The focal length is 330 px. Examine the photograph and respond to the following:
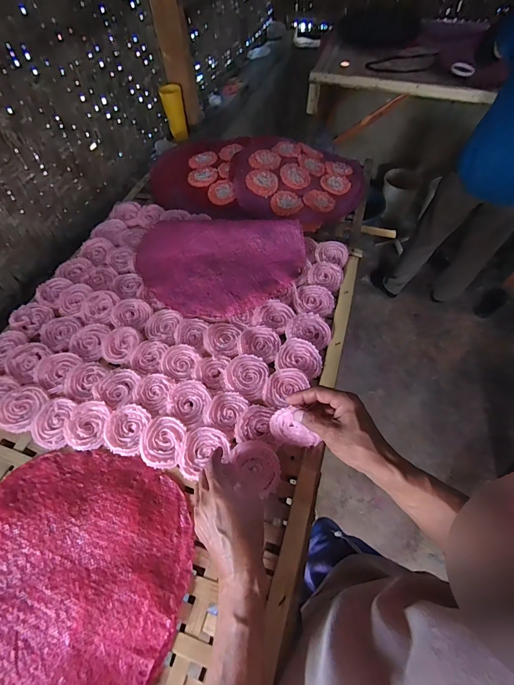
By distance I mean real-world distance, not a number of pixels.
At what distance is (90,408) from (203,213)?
489 millimetres

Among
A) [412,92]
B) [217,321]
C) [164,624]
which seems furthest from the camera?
[412,92]

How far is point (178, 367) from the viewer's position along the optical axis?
0.557 metres

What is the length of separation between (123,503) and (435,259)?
5.538ft

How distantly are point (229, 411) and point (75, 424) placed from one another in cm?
23.8

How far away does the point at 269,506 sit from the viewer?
0.453m

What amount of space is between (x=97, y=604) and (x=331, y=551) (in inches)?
16.89

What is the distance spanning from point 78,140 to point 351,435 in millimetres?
916

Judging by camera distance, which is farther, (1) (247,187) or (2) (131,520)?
(1) (247,187)

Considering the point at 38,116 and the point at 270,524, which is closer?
the point at 270,524

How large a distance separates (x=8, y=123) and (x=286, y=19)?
60.86 inches

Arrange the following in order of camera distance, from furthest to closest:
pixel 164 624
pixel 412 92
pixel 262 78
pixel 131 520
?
pixel 262 78
pixel 412 92
pixel 131 520
pixel 164 624

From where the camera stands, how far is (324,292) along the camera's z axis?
633 mm

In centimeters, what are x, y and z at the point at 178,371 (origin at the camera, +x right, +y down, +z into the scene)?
(-13.3, 4.9, 55.1)

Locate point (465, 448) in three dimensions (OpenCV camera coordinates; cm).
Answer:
(83.5, 42.6, 131.2)

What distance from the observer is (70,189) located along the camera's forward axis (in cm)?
82.4

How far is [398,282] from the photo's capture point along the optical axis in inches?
63.53

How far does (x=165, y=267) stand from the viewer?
652 millimetres

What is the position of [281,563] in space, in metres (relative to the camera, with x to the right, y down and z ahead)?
(0.031, 0.277, 0.411)

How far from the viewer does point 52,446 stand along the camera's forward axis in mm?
492

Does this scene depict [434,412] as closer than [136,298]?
No

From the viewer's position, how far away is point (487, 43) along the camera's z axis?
3.310ft

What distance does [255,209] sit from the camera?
2.587ft
